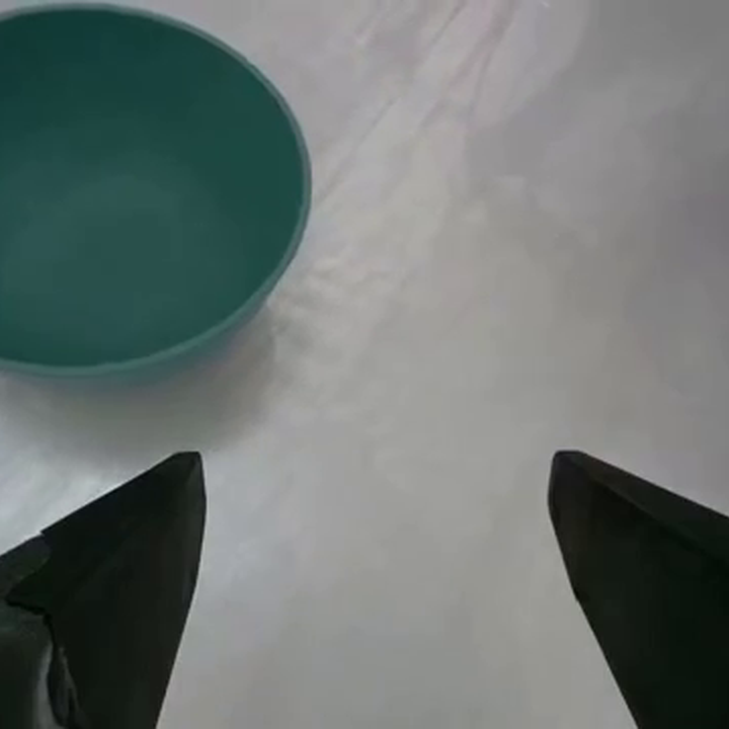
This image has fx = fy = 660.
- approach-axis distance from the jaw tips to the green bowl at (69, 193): 181 millimetres.
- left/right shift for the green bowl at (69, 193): Left 113 millimetres.
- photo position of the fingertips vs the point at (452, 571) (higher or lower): Higher.
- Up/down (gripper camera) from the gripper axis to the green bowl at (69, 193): Up.
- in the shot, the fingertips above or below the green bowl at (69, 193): Below.
